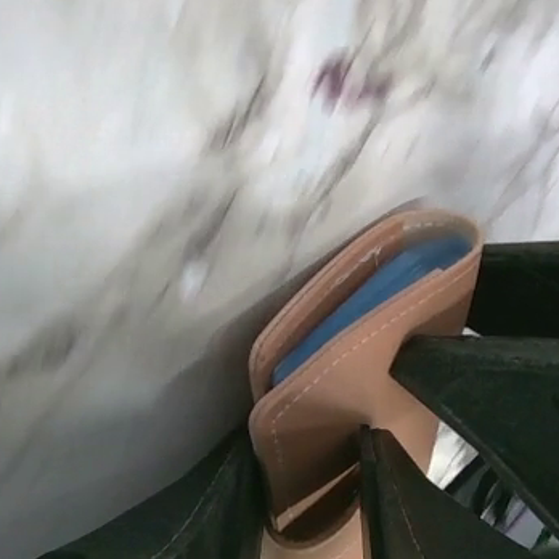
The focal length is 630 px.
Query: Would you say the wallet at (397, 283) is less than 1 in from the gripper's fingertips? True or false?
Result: False.
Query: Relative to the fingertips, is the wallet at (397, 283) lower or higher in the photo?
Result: Higher.
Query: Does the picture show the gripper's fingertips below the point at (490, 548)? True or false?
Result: False.
